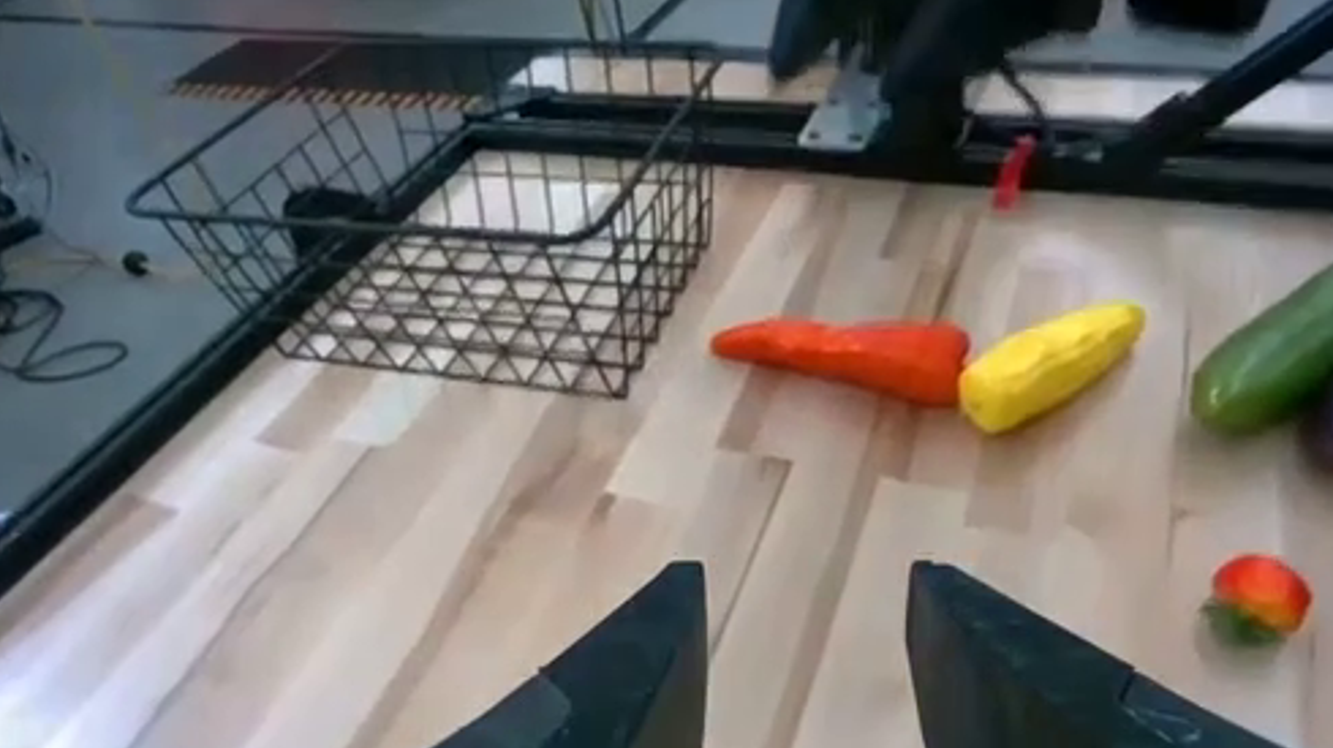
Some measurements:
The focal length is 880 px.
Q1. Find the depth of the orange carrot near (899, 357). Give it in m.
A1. Somewhere near 0.452 m.

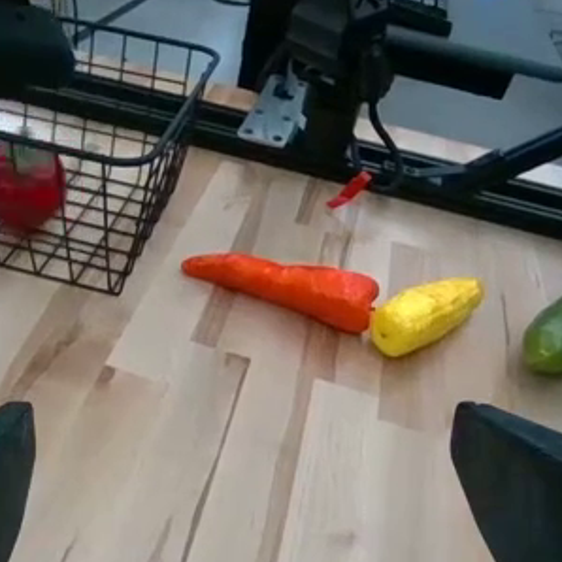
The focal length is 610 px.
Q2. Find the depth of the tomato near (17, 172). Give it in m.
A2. Somewhere near 0.445 m.

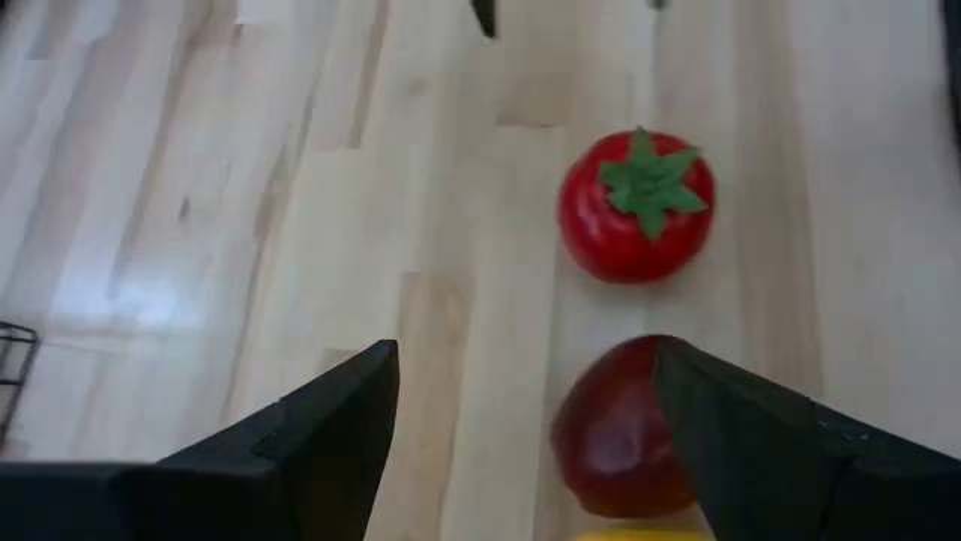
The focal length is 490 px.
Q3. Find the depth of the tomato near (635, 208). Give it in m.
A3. Somewhere near 0.194 m.

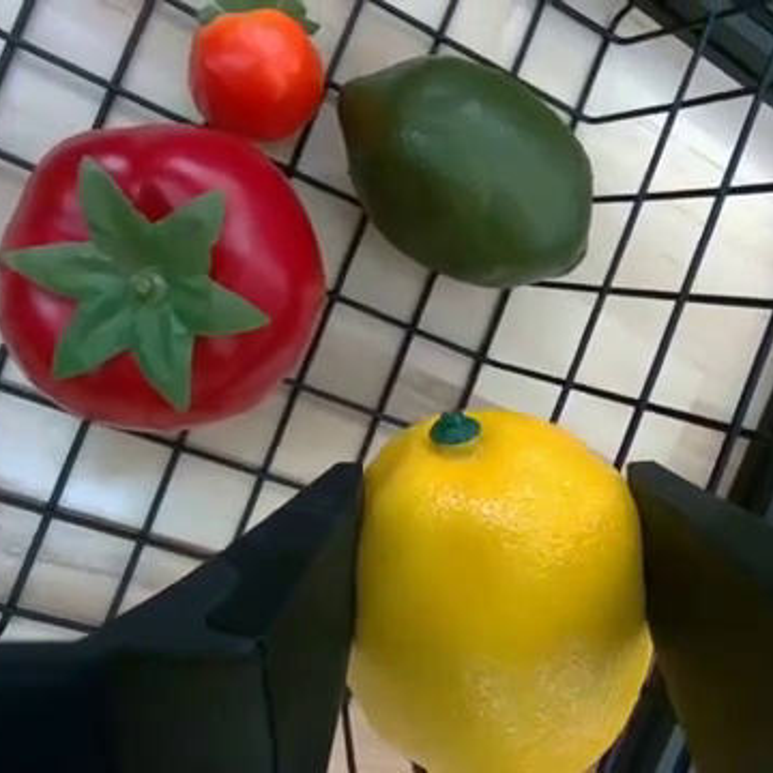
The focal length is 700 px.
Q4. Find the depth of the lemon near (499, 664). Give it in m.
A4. Somewhere near 0.088 m.

